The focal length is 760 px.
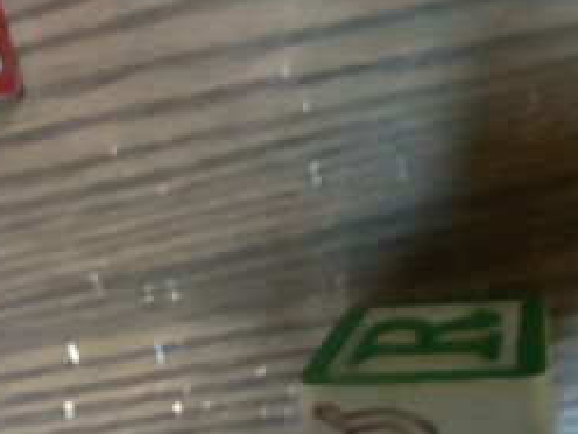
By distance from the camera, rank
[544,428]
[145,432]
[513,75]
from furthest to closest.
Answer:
1. [145,432]
2. [513,75]
3. [544,428]

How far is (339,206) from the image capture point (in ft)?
0.370

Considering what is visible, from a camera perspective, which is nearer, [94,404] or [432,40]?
[432,40]

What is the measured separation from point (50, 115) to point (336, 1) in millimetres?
48

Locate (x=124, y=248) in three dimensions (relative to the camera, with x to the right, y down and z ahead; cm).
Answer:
(-2.5, 0.5, 12.6)

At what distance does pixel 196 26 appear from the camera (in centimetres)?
11.4

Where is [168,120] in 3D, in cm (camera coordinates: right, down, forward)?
(-1.7, -1.4, 11.8)

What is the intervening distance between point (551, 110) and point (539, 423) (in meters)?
0.044

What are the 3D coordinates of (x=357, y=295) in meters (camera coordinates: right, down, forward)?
(0.011, 0.012, 0.115)

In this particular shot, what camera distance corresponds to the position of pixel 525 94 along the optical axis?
0.101 m

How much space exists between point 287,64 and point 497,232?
0.038m

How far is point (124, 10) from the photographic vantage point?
0.117 m

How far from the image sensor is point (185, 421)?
0.425 ft

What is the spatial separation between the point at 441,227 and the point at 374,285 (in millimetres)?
14

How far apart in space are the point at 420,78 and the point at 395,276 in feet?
0.096

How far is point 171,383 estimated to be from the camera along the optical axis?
0.423 ft

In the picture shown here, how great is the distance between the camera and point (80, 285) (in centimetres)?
13.0

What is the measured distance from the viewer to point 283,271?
11.8 cm

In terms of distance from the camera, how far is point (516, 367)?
0.082 metres

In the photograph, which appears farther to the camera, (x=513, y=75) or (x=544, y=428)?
(x=513, y=75)

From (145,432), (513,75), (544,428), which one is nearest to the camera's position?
(544,428)

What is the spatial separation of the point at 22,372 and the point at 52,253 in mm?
23

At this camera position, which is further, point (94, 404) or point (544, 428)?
point (94, 404)
